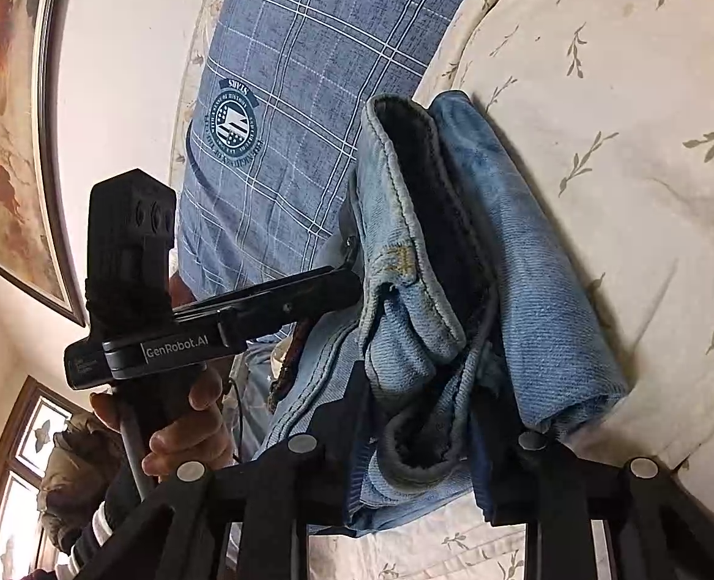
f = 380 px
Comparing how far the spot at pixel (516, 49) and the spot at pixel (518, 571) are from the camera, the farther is the spot at pixel (516, 49).
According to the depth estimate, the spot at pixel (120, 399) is 16.7 cm from the camera.
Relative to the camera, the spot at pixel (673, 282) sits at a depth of 6.7 cm.
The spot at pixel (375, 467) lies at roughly 10.6 cm from the camera.
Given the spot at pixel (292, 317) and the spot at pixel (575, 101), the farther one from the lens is the spot at pixel (292, 317).
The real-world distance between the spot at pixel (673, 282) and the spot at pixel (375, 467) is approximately 9.8 cm.
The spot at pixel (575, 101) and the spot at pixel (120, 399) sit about 24.8 cm from each other.
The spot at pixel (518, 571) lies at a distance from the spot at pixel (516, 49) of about 23.5 cm.
